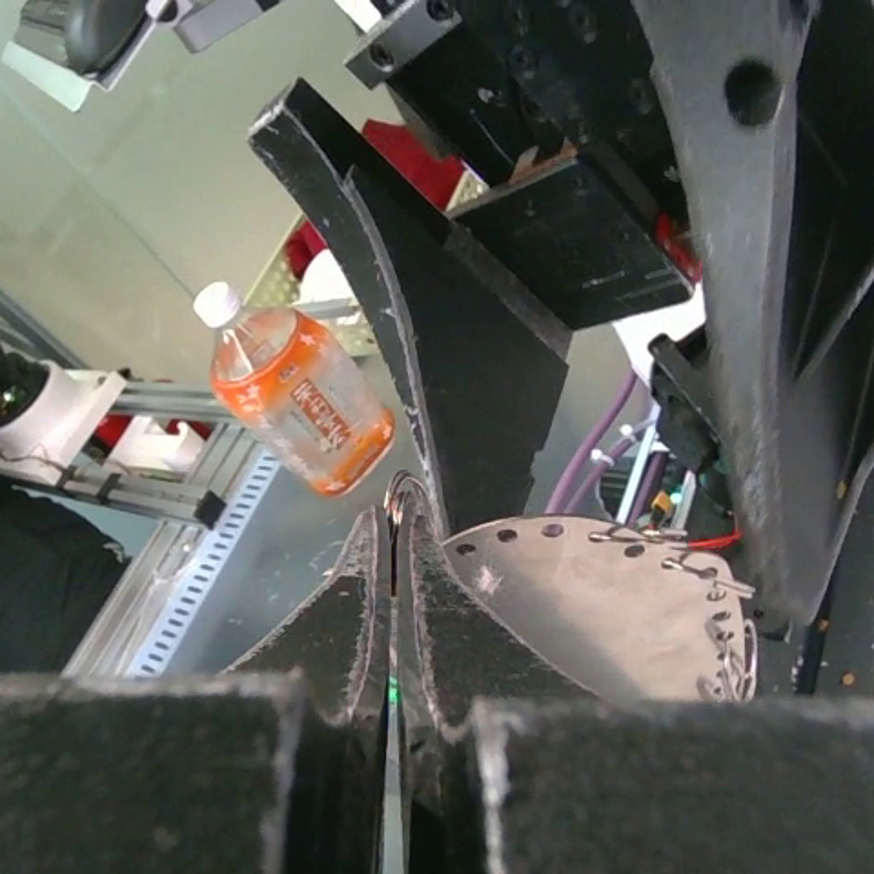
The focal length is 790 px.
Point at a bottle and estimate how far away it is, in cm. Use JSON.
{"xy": [286, 381], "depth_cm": 58.3}
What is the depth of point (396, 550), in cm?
12.1
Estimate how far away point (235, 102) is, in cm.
133.6
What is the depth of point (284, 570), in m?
0.655
